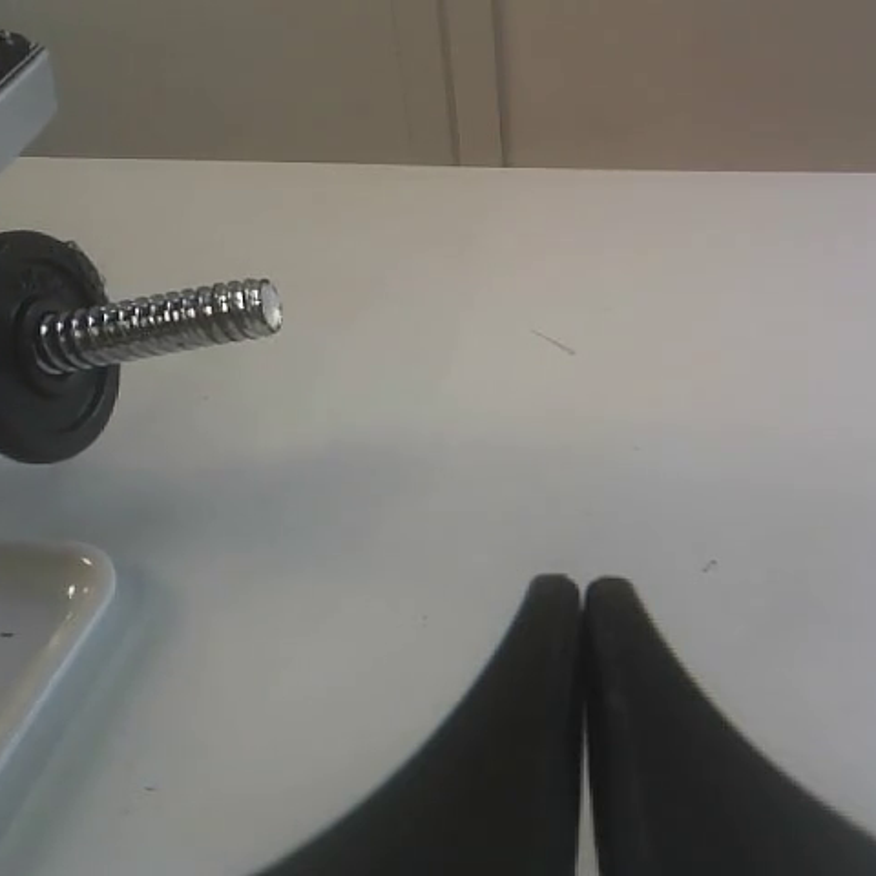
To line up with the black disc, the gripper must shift left.
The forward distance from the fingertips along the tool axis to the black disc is 20.0 cm.
